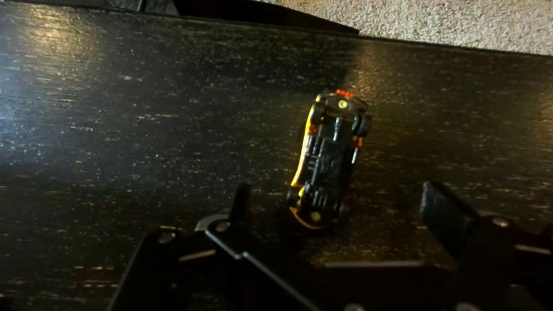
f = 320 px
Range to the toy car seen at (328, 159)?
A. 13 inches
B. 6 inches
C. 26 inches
B.
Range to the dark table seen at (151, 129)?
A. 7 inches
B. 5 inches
A.
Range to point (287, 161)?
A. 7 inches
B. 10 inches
A.
